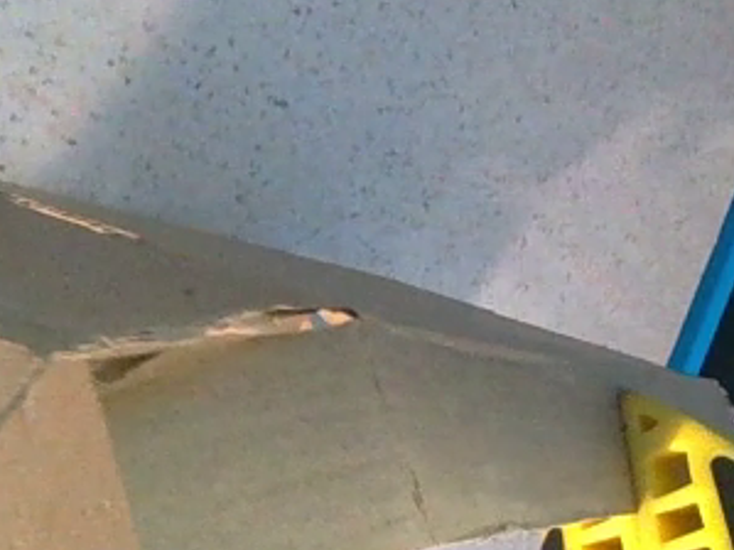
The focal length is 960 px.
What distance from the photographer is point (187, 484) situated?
13.3cm

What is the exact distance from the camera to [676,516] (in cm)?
19.3

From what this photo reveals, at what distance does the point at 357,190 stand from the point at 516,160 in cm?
11.6

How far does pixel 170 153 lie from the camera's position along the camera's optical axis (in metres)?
0.394

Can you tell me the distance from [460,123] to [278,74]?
0.374 feet

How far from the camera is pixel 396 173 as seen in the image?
474mm

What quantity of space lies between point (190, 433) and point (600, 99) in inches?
19.15

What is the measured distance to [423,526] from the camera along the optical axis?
13.9cm

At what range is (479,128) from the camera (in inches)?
19.98

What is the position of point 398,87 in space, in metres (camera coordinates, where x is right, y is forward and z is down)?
(0.017, 0.466, -0.088)

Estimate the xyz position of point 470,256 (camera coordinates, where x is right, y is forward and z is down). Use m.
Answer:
(0.057, 0.521, -0.010)

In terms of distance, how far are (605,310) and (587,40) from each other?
17.3 centimetres

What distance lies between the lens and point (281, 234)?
43.5 cm

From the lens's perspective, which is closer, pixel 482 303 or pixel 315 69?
pixel 315 69

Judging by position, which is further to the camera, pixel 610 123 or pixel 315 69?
pixel 610 123

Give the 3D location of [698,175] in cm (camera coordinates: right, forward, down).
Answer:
(23.7, 66.8, -7.2)

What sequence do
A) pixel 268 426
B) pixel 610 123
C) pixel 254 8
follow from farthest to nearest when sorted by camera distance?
pixel 610 123
pixel 254 8
pixel 268 426

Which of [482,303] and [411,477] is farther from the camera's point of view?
[482,303]

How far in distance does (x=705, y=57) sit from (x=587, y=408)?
0.513m

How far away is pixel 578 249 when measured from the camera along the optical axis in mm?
587

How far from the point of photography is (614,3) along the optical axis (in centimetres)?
56.6

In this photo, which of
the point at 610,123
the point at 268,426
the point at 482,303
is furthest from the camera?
the point at 610,123

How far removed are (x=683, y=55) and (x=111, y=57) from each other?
0.399m
